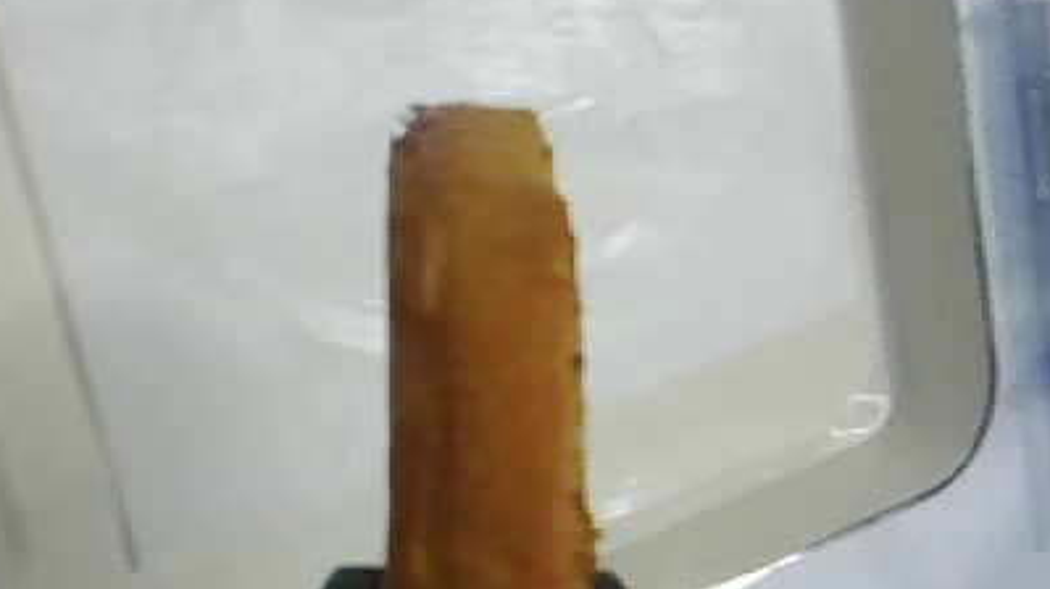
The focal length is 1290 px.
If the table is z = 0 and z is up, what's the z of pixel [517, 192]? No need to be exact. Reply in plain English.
Relative to the table, the height of pixel [517, 192] is 0.18 m.
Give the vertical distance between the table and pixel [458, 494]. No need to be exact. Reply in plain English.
Relative to the table, the height of pixel [458, 494] is 0.18 m.
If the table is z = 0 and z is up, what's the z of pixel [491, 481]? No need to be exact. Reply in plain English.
Measured up from the table, pixel [491, 481] is at 0.18 m.
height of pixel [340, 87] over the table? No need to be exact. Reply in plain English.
Relative to the table, the height of pixel [340, 87] is 0.00 m.
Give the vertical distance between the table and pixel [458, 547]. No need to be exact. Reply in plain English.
Measured up from the table, pixel [458, 547] is at 0.18 m.
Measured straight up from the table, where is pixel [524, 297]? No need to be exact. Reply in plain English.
Measured up from the table, pixel [524, 297] is at 0.18 m.
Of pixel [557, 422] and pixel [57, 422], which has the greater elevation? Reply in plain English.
Of pixel [557, 422] and pixel [57, 422], pixel [557, 422] is higher.
